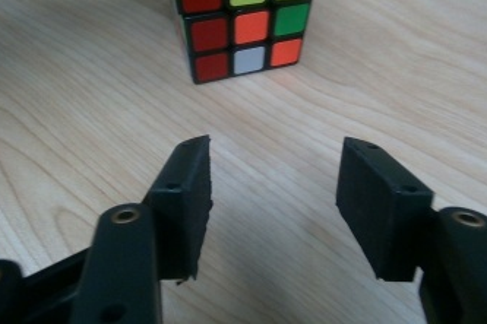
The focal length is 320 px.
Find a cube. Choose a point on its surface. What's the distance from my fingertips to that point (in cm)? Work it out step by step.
Where the fingertips would meet: pixel (268, 167), depth ≈ 11.2 cm
Cube: pixel (240, 10), depth ≈ 12.7 cm
Ahead = object depth − fingertip depth = 12.7 − 11.2 = 1.5 cm
Right of the fingertips ≈ -1.0 cm
Down from the fingertips ≈ -6.2 cm
Total distance = √(ahead² + right² + down²) = √(1.5² + (-1.0)² + (-6.2)²) = 6.5 cm
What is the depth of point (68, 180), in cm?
12.7
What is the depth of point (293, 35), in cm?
14.7
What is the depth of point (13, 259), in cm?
11.0
